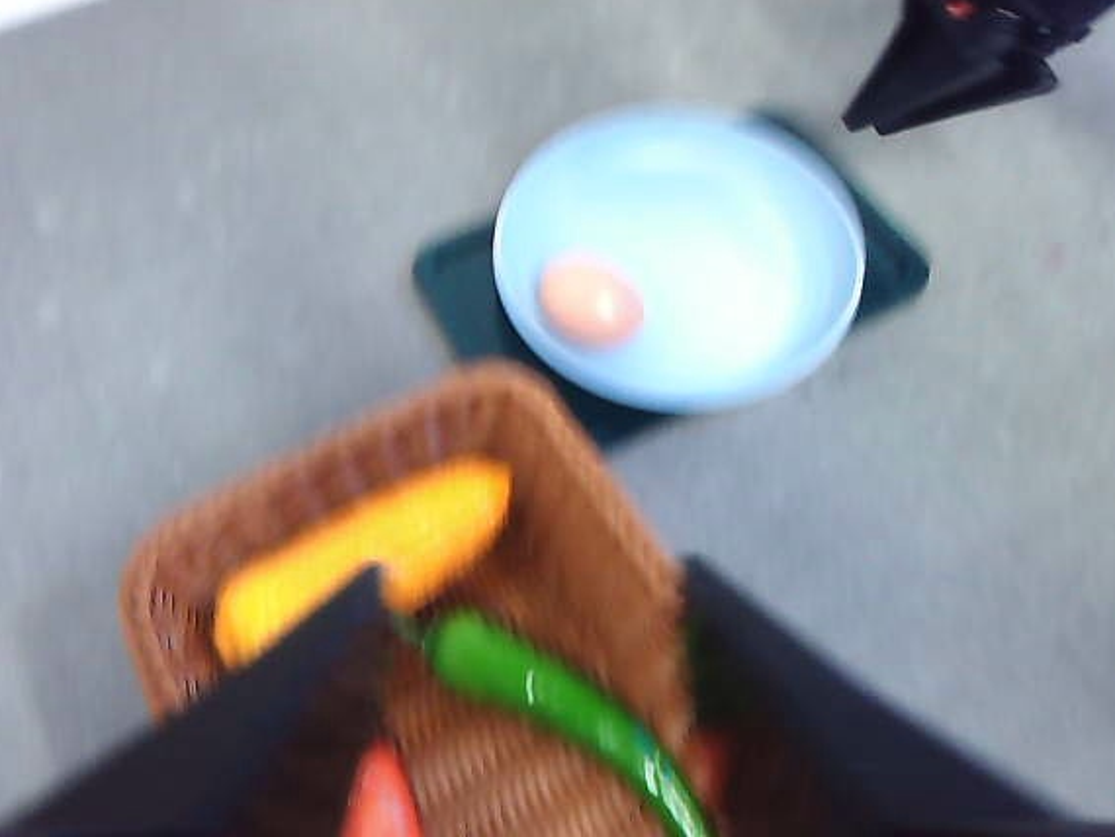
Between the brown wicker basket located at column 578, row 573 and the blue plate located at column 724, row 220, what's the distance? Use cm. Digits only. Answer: 25.8
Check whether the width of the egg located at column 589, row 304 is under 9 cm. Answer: Yes.
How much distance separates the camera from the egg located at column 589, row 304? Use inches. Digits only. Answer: 18.7
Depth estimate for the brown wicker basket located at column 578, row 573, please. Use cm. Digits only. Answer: 40.2
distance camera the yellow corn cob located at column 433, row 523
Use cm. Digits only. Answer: 38.6
